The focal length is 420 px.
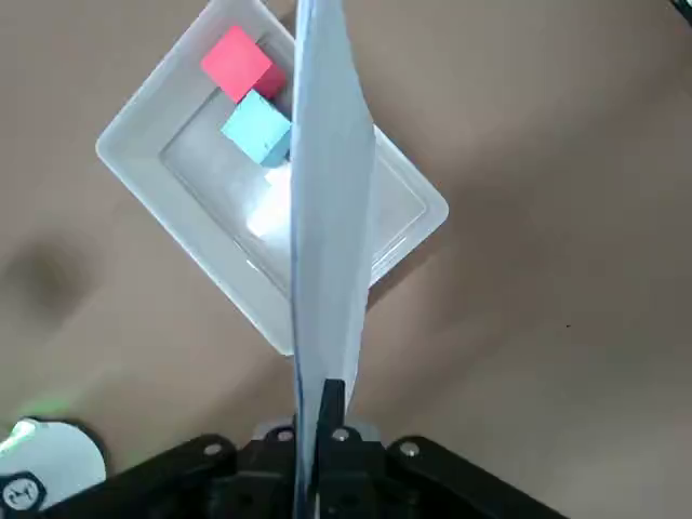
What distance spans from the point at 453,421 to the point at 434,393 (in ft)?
0.151

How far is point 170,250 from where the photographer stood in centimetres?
57.3

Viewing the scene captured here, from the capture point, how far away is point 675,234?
1.568 ft

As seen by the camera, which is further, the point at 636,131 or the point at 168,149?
the point at 168,149

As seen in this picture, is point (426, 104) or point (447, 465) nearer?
point (447, 465)

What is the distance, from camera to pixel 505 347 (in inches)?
20.70

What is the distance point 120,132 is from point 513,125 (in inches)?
17.56

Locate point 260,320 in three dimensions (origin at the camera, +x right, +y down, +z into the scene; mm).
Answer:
(-98, 62, 471)

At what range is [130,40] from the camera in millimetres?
537

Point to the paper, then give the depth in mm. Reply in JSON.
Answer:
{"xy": [323, 216], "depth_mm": 117}

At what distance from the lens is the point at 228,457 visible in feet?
0.346

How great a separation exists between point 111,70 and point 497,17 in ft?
1.599

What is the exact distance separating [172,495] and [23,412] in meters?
0.752

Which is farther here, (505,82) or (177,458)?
(505,82)

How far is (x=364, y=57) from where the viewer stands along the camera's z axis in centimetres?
50.0

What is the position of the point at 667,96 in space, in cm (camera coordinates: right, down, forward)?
(35.3, -18.6, 45.9)

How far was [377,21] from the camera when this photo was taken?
491 mm

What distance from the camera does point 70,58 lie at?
0.553 metres
